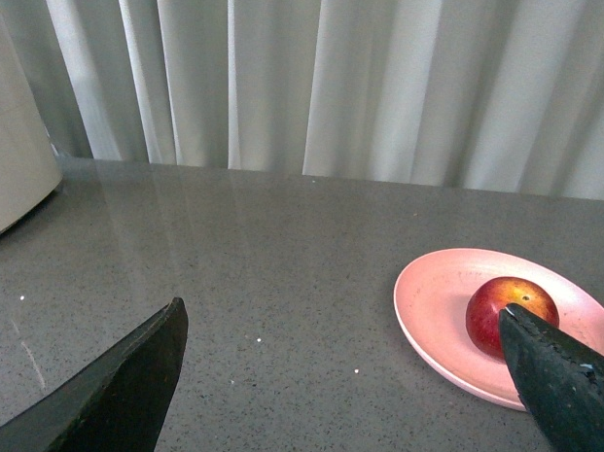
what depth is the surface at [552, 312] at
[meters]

0.346 m.

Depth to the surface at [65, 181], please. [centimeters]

74.6 cm.

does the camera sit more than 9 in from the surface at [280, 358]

Yes.

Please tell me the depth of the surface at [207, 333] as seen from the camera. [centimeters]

41.1 cm.

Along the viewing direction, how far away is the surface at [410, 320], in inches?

16.2 in.

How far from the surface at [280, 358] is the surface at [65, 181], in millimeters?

606 mm.

